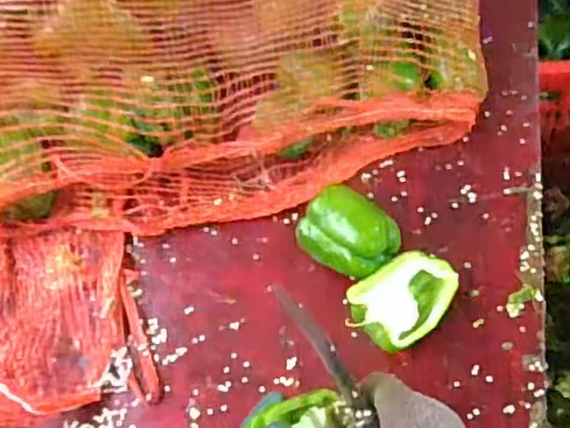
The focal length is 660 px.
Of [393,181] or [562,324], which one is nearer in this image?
[393,181]

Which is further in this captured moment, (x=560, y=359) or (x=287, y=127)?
(x=560, y=359)

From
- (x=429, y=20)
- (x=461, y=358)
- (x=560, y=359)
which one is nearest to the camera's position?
(x=461, y=358)

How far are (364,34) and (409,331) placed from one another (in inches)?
10.63

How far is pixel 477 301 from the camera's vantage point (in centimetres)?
55.5

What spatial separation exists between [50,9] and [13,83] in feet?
0.227

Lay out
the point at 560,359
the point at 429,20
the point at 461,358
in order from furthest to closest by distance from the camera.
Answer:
the point at 560,359
the point at 429,20
the point at 461,358

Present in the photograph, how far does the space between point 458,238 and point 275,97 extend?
211 millimetres

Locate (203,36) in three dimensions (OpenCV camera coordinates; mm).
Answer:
(-66, -152, 623)

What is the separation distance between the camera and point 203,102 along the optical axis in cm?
63.3

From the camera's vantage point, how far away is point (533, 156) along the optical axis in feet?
2.013

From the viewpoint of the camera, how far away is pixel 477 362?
528mm

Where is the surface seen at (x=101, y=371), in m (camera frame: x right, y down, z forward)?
(-0.153, 0.137, 0.584)

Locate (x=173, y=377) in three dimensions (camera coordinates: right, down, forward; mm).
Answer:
(-93, 142, 574)

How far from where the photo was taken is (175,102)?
2.081 feet

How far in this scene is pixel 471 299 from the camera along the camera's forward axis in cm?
55.7

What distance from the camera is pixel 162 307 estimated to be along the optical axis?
607mm

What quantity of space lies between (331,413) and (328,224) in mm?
160

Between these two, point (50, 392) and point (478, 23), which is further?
point (478, 23)

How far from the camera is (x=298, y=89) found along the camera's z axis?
0.623 m

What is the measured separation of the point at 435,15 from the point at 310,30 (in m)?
0.118

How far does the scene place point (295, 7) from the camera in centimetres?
61.1

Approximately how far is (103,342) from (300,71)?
296 millimetres
